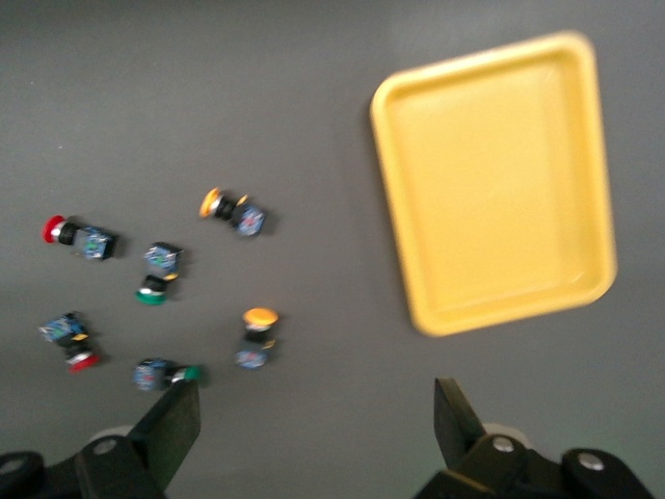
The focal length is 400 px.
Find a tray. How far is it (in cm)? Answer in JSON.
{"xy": [582, 156], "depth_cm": 50.2}
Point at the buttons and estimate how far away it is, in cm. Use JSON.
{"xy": [257, 335], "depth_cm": 54.1}
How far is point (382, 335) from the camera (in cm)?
56.9
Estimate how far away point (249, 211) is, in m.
0.506
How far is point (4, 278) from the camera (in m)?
0.555
